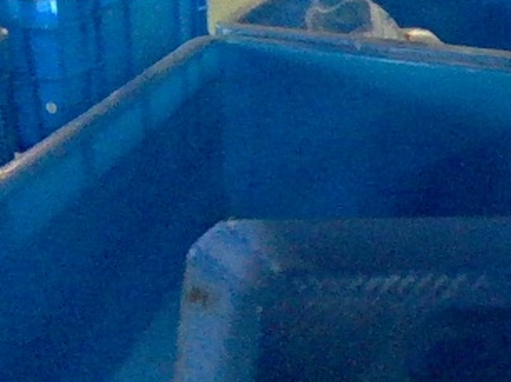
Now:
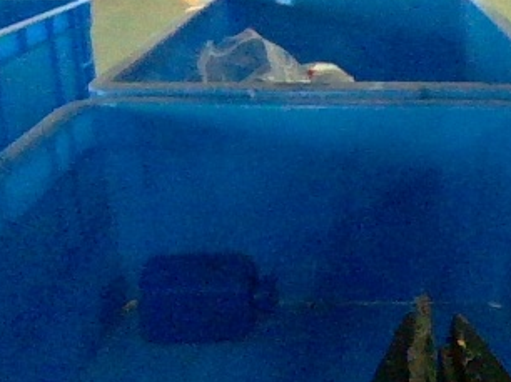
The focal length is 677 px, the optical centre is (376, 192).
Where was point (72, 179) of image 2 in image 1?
[197, 102]
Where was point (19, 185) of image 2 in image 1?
[158, 99]
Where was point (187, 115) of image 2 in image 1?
[299, 58]
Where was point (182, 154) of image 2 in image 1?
[290, 92]
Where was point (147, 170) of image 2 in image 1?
[258, 104]
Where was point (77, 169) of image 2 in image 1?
[201, 94]
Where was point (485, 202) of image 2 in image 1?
out of view
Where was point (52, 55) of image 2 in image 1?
out of view
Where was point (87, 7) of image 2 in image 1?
out of view
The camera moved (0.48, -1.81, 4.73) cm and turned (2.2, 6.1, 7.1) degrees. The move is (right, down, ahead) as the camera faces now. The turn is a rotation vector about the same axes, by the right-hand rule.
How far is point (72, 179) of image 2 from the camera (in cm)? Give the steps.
Same point in image 1: (197, 102)
Lens distortion: small
Corrected for the turn = (197, 102) rotated by (-2.2, -6.1, -7.1) degrees = (110, 154)
Disparity in x = 110 - 72 = 38 px
Pixels from centre = 110 - 376 = -266 px
Depth = (focal length * move right - pixels from centre * move ahead) / disparity = (677 * 0.48 - (-266) * 4.73) / 38 = (324.96 - (-1258.18)) / 38 = 1583.14 / 38 = 41.7 cm
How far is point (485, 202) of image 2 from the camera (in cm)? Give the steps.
Same point in image 1: out of view, so can't triangulate
Depth: about 46.6 cm
